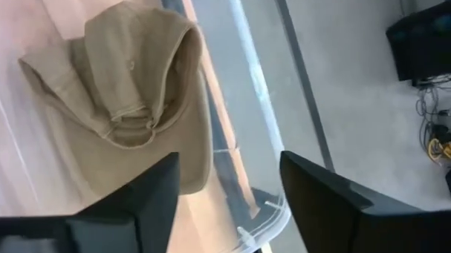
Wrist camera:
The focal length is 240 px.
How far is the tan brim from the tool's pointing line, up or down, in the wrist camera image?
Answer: 7.4 centimeters down
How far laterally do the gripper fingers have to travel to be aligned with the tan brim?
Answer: 12.2 centimeters to the left
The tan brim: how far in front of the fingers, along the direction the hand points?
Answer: 12.4 centimeters
